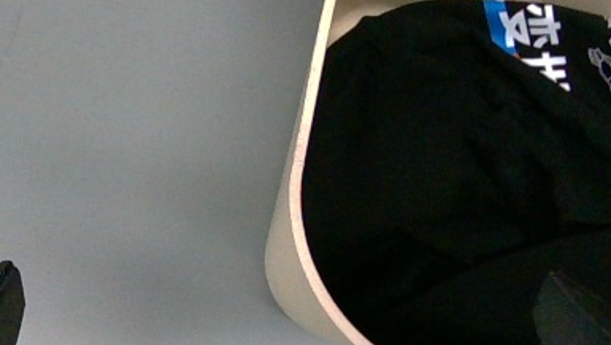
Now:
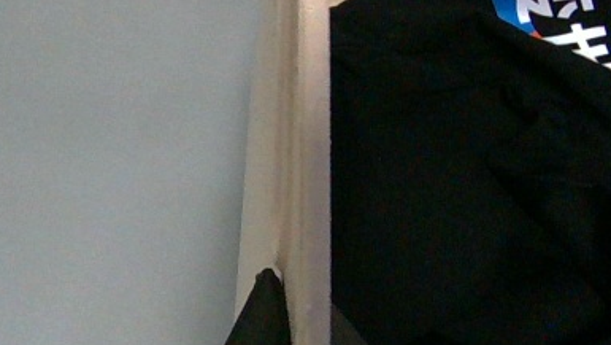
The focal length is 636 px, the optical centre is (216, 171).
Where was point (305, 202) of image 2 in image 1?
moved
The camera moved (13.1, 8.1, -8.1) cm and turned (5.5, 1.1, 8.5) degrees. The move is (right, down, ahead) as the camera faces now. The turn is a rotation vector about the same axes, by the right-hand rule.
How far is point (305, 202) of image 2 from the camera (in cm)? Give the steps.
In image 1: it moved, so can't triangulate
Estimated depth ~ 7.5 cm
